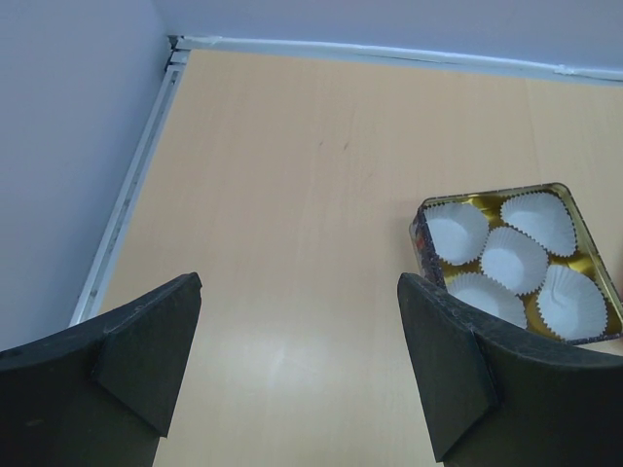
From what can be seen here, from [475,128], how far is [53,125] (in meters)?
0.51

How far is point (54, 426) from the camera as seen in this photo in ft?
0.22

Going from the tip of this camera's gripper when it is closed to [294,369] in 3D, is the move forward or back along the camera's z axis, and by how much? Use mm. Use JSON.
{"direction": "forward", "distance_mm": 236}

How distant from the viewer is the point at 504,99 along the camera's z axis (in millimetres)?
537

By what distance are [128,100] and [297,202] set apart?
28.1 centimetres

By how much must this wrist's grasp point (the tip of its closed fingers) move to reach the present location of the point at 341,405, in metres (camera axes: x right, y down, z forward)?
(0.032, 0.147, 0.222)

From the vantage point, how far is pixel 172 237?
1.459 ft

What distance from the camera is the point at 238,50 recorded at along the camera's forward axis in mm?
588

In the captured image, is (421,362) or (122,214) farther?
(122,214)

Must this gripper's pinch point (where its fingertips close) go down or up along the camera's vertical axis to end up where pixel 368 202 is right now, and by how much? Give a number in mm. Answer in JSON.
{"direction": "up", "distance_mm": 60}

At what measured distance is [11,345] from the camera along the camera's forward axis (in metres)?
0.37

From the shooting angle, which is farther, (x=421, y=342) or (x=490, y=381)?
(x=421, y=342)

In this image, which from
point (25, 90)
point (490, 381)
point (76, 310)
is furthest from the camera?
point (76, 310)

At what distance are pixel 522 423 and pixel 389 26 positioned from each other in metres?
0.60

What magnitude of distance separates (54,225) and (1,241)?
0.06 metres

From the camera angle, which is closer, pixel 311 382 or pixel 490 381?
pixel 490 381

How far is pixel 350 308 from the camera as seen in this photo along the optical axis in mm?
412

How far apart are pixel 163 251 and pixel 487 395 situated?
1.369ft

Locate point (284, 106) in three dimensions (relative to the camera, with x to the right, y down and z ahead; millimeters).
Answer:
(-41, -185, 531)

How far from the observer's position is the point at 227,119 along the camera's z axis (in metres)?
0.52

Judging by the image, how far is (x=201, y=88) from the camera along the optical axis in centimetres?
54.5

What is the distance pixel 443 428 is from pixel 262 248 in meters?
0.35

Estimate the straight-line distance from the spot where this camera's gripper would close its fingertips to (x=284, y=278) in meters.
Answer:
0.28

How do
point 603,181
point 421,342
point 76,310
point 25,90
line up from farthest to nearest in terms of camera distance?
point 603,181 → point 76,310 → point 25,90 → point 421,342

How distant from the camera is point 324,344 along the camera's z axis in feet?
1.30

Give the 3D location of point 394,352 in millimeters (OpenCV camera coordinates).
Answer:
(83, 118, 393)

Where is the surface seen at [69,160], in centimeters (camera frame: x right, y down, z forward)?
(-27.2, -8.8, 41.9)
